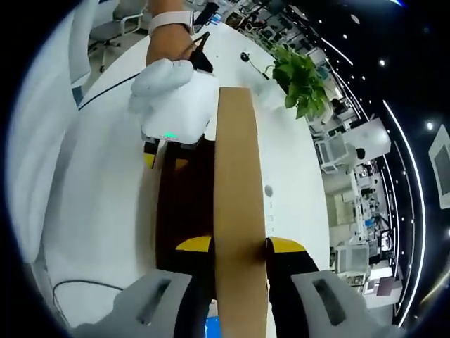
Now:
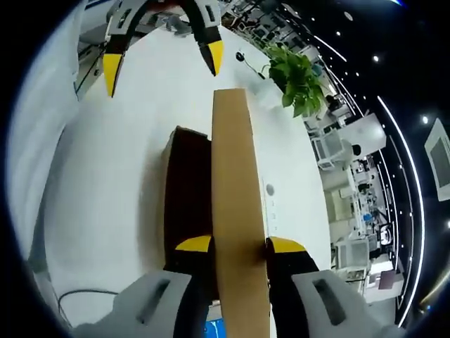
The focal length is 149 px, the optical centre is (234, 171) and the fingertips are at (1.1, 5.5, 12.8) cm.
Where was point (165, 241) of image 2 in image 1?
[156, 241]
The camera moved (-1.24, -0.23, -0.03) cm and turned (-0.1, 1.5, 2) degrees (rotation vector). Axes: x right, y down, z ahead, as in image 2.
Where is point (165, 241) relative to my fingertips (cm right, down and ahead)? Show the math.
In image 1: (156, 241)
Lens distortion: too large to triangulate
Depth ≈ 15.9 cm
Right of the camera ≈ -8.8 cm
Down from the camera ≈ 8.9 cm
From the fingertips = (right, down, depth) - fingertips = (-8.8, 8.9, 15.9) - (1.1, 5.5, 12.8) = (-9.9, 3.4, 3.1) cm
Between the fingers? no
